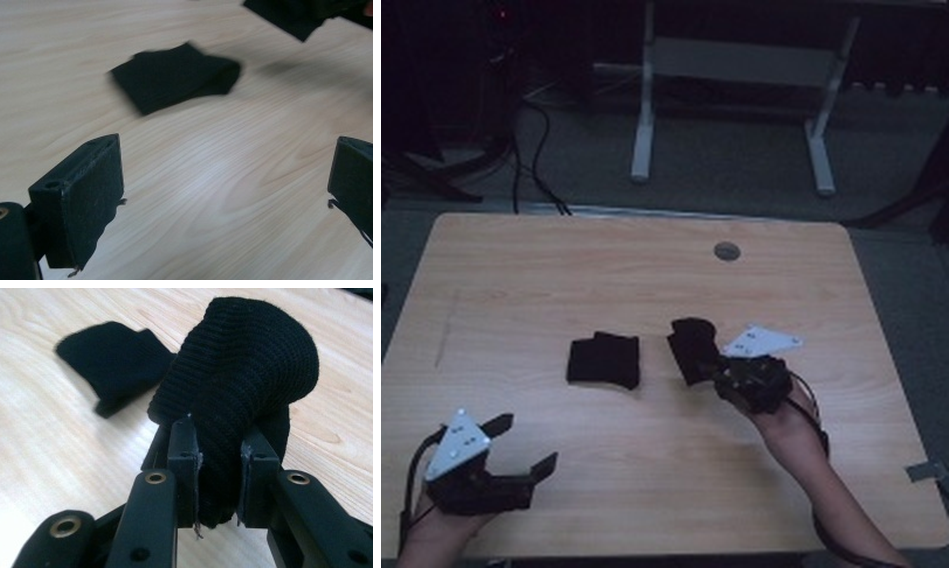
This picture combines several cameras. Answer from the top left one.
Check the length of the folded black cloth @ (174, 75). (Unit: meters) 0.113
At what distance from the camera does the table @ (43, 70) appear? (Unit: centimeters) 26.0
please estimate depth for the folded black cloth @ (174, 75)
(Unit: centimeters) 25.3
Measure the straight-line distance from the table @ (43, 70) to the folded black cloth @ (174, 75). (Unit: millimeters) 137
